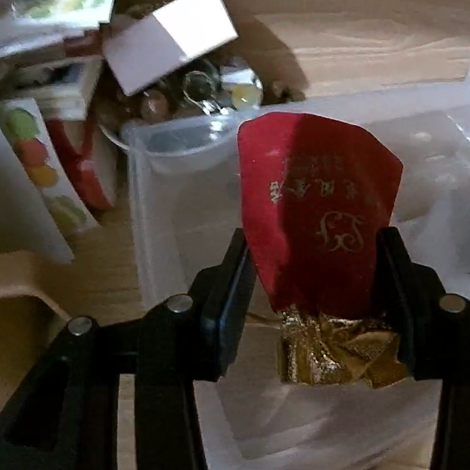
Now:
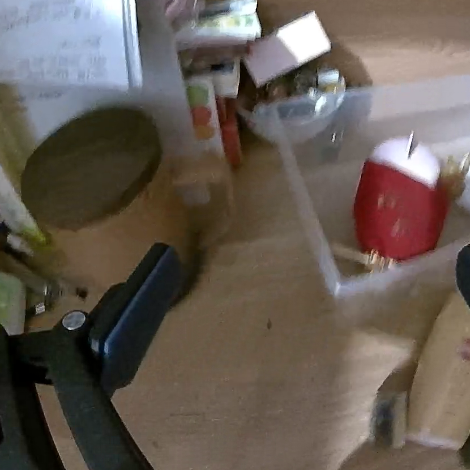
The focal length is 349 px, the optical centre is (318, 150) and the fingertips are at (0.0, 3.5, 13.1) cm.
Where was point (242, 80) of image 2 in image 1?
[99, 89]
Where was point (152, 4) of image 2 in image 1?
out of view
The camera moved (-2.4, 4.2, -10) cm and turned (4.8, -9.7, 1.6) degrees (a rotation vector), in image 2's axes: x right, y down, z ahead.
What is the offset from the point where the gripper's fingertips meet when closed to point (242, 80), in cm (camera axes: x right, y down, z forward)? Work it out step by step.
Match in image 1: (99, 89)
Lens distortion: too large to triangulate
Depth by eye ≈ 29.3 cm
Right of the camera ≈ -6.7 cm
Down from the camera ≈ -6.1 cm
Offset = (right, down, depth) - fingertips = (-6.7, -6.1, 29.3) - (0.0, 3.5, 13.1) = (-6.7, -9.6, 16.2) cm
Between the fingers? no
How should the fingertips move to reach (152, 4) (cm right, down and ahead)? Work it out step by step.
Match in image 1: out of view, so can't triangulate
Depth by eye ≈ 16.3 cm
Right of the camera ≈ -9.1 cm
Down from the camera ≈ -8.0 cm
Offset = (right, down, depth) - fingertips = (-9.1, -8.0, 16.3) - (0.0, 3.5, 13.1) = (-9.1, -11.5, 3.2) cm
Between the fingers? no
